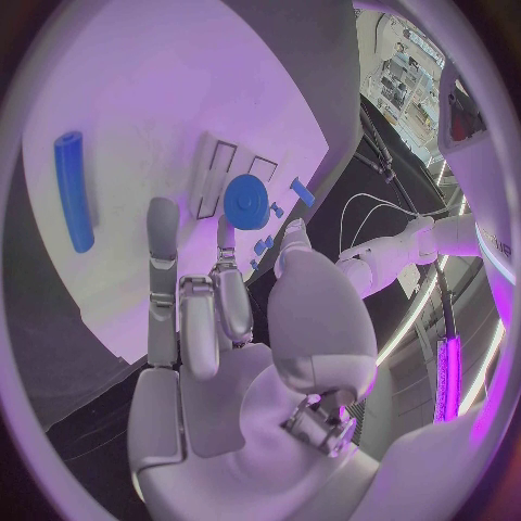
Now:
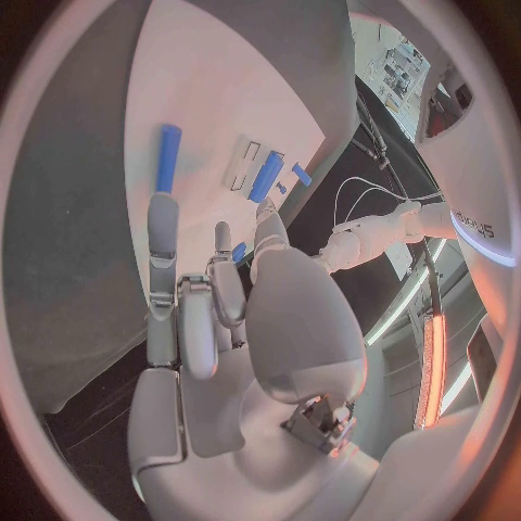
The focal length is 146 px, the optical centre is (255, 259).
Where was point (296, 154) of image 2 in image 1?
[296, 167]
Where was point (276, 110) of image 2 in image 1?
[261, 96]
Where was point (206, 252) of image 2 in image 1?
hidden
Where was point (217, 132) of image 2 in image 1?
[158, 130]
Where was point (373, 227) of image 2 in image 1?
[386, 249]
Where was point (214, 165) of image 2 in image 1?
[164, 183]
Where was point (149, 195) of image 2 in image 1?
[71, 238]
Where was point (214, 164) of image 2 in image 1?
[163, 182]
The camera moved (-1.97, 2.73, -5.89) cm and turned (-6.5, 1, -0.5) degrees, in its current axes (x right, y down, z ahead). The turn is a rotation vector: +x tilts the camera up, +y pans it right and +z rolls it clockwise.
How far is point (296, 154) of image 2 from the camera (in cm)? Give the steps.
Same point in image 1: (296, 167)
Lens distortion: too large to triangulate
Estimated depth ≈ 24.9 cm
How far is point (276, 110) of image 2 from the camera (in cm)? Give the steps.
Same point in image 1: (261, 96)
Lens distortion: too large to triangulate
Estimated depth ≈ 13.2 cm
